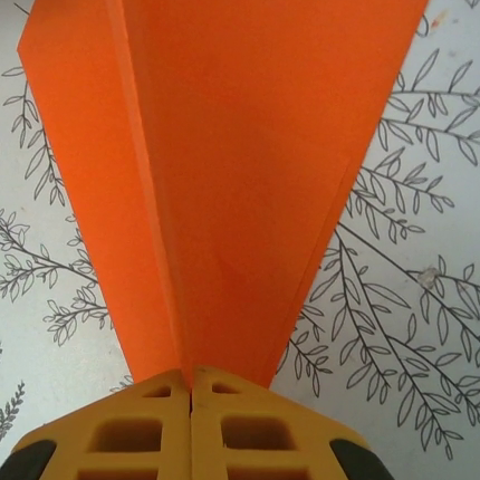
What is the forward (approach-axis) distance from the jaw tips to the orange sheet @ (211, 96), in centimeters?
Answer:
4.1 centimeters
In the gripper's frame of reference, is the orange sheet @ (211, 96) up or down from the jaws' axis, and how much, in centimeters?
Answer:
up: 5.4 centimeters
